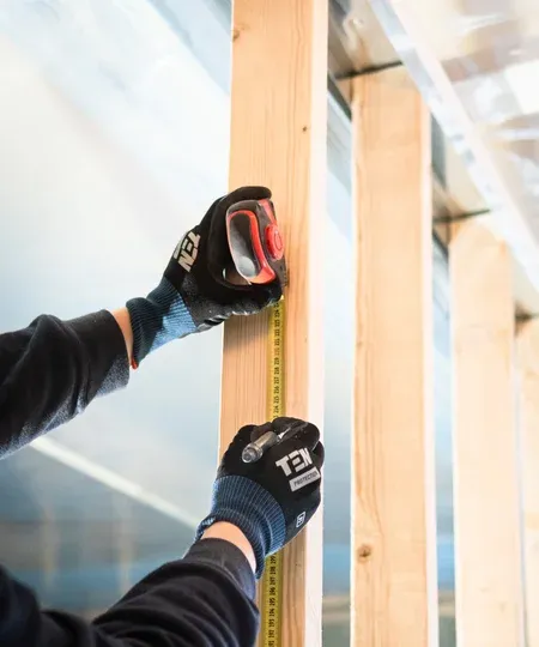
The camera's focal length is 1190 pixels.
the vertical timber beam near [485, 445] distance to camera (centimeters): 189.5
camera distance pixel [169, 398] minus pixel [212, 262] (centimeters): 43.3
pixel [205, 289] distance from lens (centimeters): 117.5
the work glove cuff near [248, 515]/pixel [367, 272] closer to camera: work glove cuff near [248, 515]
the blue and black work glove near [198, 283] camera range (centimeters): 117.9
the vertical timber beam near [485, 445] / the blue and black work glove near [198, 283] distance (centimeters): 86.0
